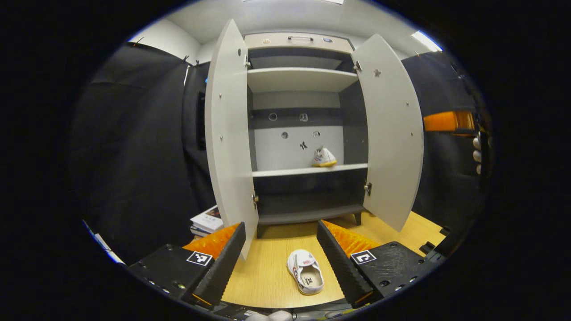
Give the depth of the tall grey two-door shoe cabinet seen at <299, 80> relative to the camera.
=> 52.1 centimetres
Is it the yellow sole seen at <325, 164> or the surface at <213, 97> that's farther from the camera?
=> the yellow sole seen at <325, 164>
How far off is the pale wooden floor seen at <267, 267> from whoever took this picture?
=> 34.0 centimetres
